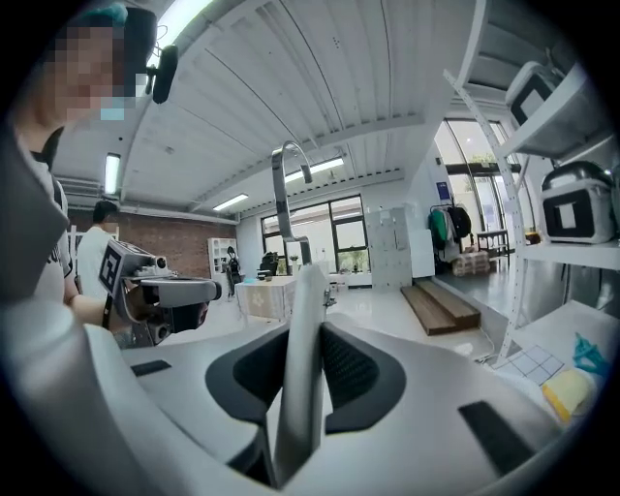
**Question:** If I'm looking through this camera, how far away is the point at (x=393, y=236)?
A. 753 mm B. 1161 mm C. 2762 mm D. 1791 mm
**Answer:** C

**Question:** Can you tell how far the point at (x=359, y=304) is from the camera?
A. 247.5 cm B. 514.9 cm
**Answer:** A

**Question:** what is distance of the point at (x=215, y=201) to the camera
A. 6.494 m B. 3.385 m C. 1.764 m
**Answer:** B

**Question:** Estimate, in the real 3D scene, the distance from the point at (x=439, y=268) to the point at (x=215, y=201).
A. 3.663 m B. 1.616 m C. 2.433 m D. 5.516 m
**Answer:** D

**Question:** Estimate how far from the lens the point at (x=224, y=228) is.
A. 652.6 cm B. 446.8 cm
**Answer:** B

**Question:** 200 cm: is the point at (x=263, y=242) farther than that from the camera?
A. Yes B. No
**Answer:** A

